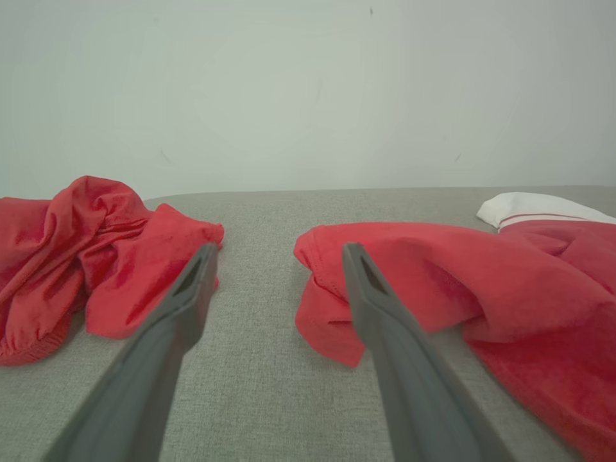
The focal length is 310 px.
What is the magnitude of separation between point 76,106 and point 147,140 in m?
0.16

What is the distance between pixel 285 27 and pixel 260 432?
0.59 metres

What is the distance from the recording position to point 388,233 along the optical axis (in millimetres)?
205

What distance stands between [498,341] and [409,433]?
172 millimetres

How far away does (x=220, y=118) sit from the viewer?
0.61 m

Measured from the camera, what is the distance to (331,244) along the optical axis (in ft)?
0.70

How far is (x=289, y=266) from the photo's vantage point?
0.31 meters

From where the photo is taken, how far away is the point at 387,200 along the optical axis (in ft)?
1.44

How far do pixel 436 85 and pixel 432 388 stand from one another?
2.061ft

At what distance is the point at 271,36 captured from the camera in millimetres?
549

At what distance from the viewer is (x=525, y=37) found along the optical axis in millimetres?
555

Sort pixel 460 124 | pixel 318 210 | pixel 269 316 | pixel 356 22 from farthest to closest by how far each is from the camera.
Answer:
pixel 460 124, pixel 356 22, pixel 318 210, pixel 269 316

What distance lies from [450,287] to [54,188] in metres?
0.84

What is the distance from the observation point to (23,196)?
2.233 ft

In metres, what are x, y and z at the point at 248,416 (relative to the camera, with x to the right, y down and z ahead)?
(-0.038, 0.119, 0.191)

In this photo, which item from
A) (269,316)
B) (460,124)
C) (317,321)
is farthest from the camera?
(460,124)

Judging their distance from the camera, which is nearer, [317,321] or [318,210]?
[317,321]

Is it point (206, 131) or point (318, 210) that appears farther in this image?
point (206, 131)

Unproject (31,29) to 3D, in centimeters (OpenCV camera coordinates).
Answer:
(-51.6, -38.3, 52.9)

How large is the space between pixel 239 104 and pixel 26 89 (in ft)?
1.45

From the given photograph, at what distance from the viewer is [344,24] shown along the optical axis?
0.54m

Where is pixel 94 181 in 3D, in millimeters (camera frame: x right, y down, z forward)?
(-195, -46, 267)

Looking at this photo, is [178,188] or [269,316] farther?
[178,188]
